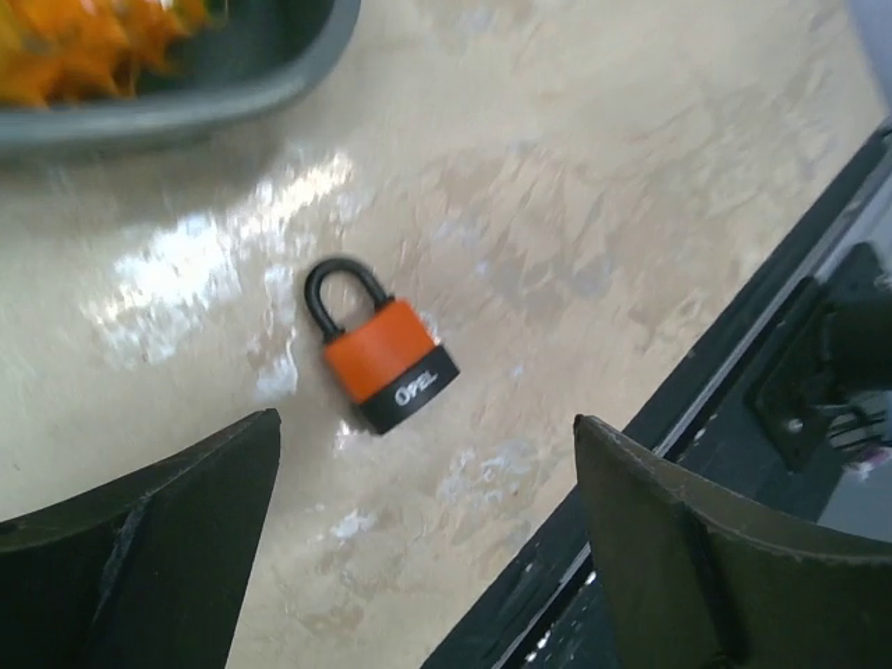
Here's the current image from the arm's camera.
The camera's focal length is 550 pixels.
<question>Would the test x > width / 2 evaluate to true for the grey tray seen at <276, 48>?</question>
<answer>no</answer>
<question>Sorting the image centre and the grey tray seen at <276, 48> by x descending, which comes first, the object or the centre?</question>
<answer>the centre</answer>
